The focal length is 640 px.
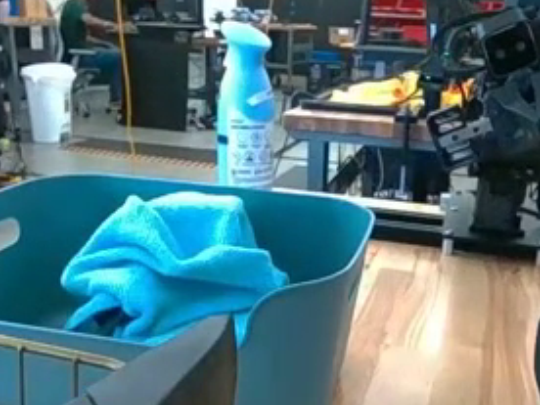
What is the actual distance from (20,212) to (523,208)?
0.537 metres

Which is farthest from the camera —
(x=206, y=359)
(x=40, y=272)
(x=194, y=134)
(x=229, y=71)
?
(x=194, y=134)

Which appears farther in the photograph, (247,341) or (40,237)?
(40,237)

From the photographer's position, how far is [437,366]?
47.9 cm

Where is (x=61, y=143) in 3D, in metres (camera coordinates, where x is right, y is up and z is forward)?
(-1.688, 0.473, 5.431)

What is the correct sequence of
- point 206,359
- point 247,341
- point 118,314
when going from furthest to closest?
1. point 118,314
2. point 247,341
3. point 206,359

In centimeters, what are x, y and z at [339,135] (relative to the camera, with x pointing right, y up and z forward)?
(20.4, 19.0, 182.6)

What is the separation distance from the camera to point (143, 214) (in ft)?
1.380

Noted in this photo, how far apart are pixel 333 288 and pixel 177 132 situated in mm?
5688

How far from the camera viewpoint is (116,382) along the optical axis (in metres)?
0.078

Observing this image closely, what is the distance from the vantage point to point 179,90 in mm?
5819

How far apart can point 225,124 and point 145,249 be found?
11.25 inches

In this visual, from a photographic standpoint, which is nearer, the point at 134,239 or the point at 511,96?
the point at 134,239

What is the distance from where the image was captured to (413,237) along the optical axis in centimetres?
76.0

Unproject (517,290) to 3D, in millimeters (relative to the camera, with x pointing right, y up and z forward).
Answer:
(253, -90, 621)

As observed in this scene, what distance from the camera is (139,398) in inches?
2.90

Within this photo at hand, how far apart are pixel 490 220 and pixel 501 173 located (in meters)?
0.057

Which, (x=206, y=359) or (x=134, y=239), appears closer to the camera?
(x=206, y=359)

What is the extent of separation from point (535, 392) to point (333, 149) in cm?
196.1

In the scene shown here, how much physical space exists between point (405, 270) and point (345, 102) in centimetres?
143.4

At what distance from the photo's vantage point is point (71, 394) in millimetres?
381

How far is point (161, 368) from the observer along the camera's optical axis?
8.2cm

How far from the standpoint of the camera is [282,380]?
0.352 meters
